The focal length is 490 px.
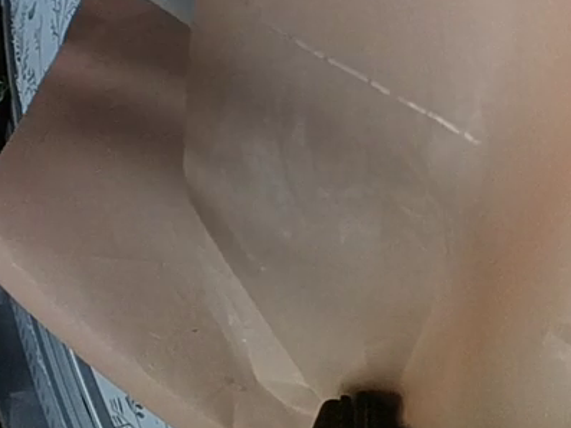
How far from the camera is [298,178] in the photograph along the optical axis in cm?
9.2

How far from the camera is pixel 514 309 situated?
0.067 m

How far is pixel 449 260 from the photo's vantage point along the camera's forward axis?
78 millimetres

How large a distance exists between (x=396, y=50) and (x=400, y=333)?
5.0cm

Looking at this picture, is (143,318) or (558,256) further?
(143,318)

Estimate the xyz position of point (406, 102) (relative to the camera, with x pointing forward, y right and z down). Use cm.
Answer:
(7.9, 2.0, -1.9)

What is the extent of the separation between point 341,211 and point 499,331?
36 mm

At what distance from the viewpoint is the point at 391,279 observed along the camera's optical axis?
8.6cm

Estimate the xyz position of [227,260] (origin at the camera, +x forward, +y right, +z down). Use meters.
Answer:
(0.102, -0.012, 0.010)

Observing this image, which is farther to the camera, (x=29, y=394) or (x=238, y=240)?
(x=29, y=394)

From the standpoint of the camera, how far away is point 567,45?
0.190 feet

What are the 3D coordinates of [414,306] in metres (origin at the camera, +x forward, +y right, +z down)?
(0.084, 0.023, 0.017)

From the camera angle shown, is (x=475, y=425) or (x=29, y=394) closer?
(x=475, y=425)

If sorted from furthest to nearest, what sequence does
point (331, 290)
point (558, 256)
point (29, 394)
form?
point (29, 394) → point (331, 290) → point (558, 256)

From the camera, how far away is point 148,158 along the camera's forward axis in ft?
0.326

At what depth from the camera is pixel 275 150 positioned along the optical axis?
9.3cm

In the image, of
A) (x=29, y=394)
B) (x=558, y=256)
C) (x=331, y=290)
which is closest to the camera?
(x=558, y=256)

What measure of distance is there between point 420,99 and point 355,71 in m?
0.013

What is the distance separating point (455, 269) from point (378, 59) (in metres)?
0.038

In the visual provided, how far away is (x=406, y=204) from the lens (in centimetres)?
8.2

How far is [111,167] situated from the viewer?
3.85 inches

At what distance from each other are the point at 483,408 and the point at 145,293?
2.72 inches
